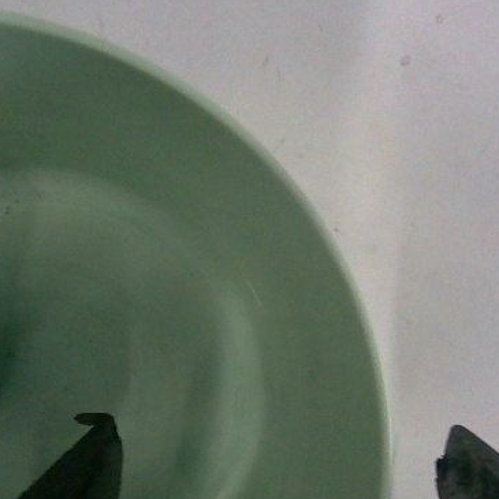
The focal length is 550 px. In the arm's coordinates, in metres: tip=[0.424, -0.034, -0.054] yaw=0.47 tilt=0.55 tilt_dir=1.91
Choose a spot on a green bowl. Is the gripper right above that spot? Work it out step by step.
Green bowl: at (43, 315)
Where the gripper would land: (265, 420)
Offset right in the picture ≈ -0.049 m
Offset up in the picture ≈ 0.023 m
Picture right, in the arm's axes = (cos(yaw), sin(yaw)) = (cos(0.47), sin(0.47)) = (0.892, 0.453)
Picture up, in the arm's axes = (-sin(yaw), cos(yaw)) = (-0.453, 0.892)
Move = offset right × picture right + offset up × picture up = -0.049 × (0.892, 0.453) + 0.023 × (-0.453, 0.892) = (-0.054, -0.002) m
Goal = tip + move = (0.424, -0.034) + (-0.054, -0.002) = (0.370, -0.036) m
Distance to move = √((-0.054)² + (-0.002)²) = 0.054 m
Lined up (within 0.02 m)? 0.054 ≥ 0.02, so no
